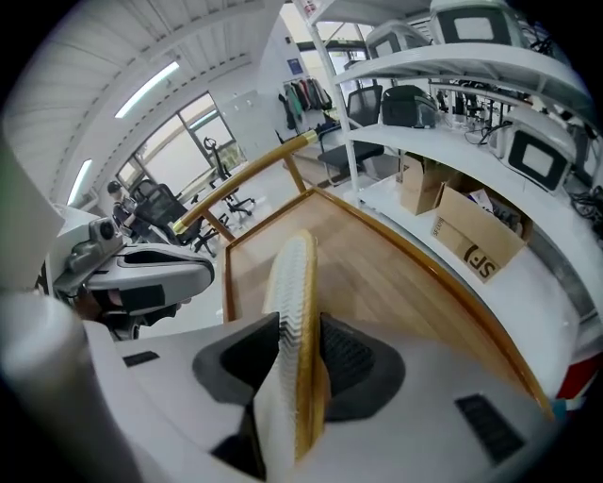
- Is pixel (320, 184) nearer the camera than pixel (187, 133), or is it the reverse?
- pixel (320, 184)
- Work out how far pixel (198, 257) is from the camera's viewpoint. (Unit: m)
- 0.12m
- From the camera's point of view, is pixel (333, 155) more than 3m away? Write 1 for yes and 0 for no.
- 0
